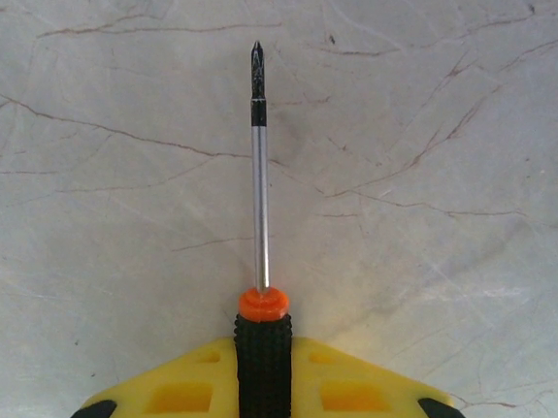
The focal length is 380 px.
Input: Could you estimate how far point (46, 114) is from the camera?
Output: 7.9 cm
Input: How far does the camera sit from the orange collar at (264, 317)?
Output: 8.1 cm
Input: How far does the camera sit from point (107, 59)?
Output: 7.6 cm
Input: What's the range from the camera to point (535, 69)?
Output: 7.6 cm
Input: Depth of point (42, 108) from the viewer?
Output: 7.8 cm
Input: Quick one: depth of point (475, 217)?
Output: 8.3 cm
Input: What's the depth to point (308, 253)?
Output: 8.6 cm
